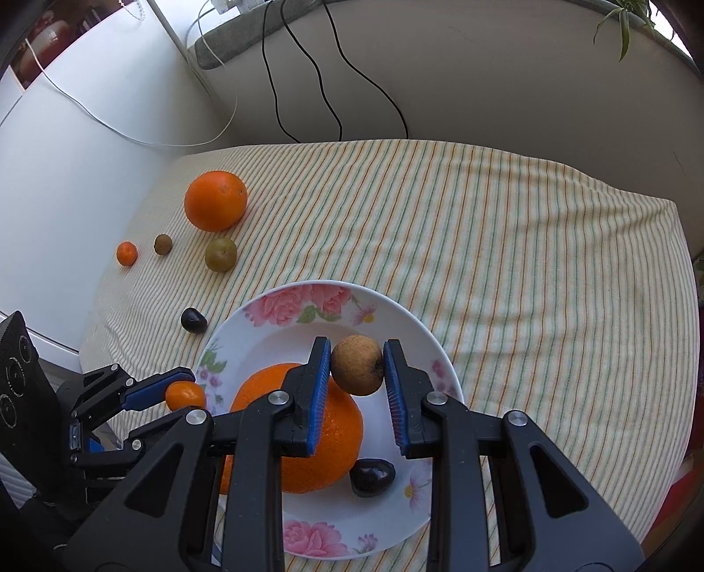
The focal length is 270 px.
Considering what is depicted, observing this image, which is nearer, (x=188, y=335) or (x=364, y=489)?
(x=364, y=489)

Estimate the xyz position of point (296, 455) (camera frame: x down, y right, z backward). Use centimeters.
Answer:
(5.3, -1.7, -6.8)

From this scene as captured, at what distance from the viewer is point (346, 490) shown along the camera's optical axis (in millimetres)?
130

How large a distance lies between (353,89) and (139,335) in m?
0.468

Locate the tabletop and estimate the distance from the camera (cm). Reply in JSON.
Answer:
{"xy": [484, 228], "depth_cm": 19.2}

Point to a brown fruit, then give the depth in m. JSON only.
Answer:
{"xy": [357, 370], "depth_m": 0.115}

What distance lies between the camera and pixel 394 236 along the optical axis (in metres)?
0.212

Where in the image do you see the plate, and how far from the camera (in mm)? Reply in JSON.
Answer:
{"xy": [434, 352], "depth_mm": 137}

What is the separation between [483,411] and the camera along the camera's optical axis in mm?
142

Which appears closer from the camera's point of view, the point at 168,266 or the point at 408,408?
the point at 408,408

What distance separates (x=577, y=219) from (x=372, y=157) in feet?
0.675

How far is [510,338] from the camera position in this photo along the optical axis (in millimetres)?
155

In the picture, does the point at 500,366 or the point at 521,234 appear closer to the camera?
the point at 500,366

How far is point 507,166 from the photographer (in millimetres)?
206

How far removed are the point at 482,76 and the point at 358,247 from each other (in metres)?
0.303

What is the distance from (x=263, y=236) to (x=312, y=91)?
29.3 cm

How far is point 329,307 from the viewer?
0.568ft

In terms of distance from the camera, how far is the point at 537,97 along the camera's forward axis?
9.53 inches

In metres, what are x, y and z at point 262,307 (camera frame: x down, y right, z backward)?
(0.020, -0.063, -0.180)

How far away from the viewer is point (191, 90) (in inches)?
15.77
